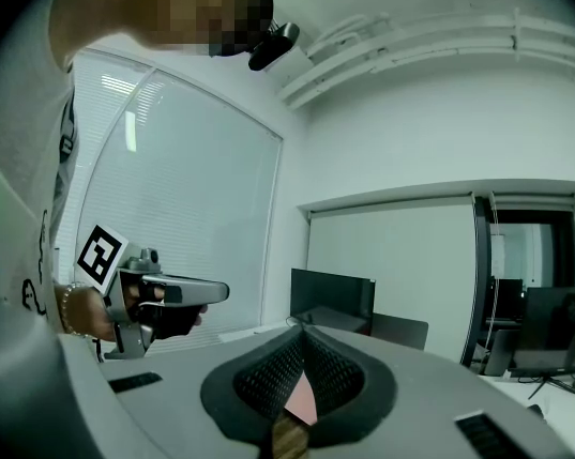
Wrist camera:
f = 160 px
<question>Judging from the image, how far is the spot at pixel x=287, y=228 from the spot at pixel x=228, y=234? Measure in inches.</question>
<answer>22.3 inches</answer>
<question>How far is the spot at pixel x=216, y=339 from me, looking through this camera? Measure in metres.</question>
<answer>0.989 metres</answer>
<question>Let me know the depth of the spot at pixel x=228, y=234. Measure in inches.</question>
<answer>46.2 inches</answer>
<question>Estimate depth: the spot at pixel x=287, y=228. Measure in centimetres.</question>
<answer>153.0 centimetres</answer>
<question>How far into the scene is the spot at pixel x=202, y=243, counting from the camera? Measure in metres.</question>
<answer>1.041 metres</answer>
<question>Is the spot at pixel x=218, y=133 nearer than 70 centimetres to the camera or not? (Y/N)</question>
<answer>N</answer>
